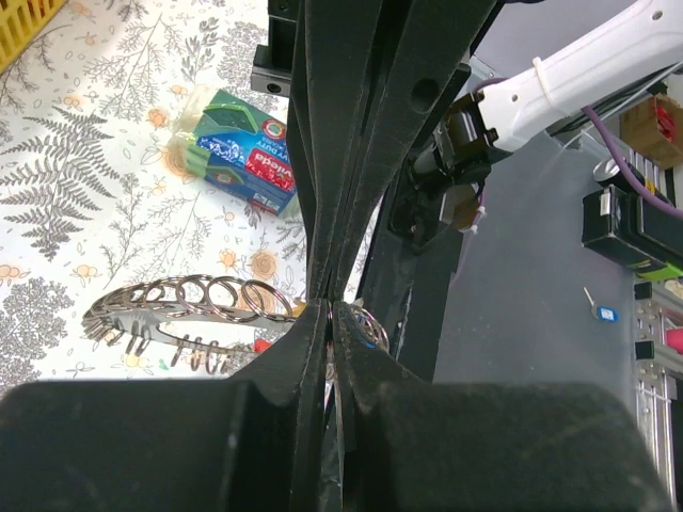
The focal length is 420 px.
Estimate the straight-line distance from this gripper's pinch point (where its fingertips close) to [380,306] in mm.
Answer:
361

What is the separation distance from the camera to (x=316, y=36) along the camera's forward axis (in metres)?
0.111

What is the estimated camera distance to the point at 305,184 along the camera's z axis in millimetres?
170

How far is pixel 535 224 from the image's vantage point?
0.661 metres

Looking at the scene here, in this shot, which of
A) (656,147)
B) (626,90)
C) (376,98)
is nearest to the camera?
(376,98)

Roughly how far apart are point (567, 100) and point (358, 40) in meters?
0.370

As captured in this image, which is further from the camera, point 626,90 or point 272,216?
point 626,90

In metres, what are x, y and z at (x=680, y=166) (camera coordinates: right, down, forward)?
(1.904, -0.510, 2.268)

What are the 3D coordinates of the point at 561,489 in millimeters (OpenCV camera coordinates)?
(16, 16, 29)

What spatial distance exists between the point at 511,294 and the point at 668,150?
2292 mm

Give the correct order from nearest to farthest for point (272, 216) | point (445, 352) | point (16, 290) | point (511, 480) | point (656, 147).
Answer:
point (511, 480), point (16, 290), point (272, 216), point (445, 352), point (656, 147)

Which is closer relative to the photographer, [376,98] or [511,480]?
[511,480]

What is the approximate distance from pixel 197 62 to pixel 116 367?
0.353 m

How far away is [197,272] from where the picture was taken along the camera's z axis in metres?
0.425

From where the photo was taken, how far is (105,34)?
1.488 ft

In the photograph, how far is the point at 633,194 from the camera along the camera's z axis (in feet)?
2.234

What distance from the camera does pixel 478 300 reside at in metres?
0.570

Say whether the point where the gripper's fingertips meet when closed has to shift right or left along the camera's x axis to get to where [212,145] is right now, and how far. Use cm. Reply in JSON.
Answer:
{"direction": "left", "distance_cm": 11.4}

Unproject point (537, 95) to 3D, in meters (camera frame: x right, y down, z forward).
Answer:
(0.200, -0.161, 0.406)

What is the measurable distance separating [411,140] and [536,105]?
35.2 cm

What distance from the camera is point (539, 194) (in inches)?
26.98

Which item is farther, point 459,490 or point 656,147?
point 656,147

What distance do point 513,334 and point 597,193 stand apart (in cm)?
31.7

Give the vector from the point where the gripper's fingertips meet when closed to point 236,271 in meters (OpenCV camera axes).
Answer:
(-0.101, -0.006, 0.293)

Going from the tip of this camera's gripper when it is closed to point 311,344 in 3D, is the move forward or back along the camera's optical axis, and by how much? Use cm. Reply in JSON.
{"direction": "back", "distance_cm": 4.9}

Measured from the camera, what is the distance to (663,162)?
2.275 metres

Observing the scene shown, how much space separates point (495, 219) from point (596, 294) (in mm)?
225
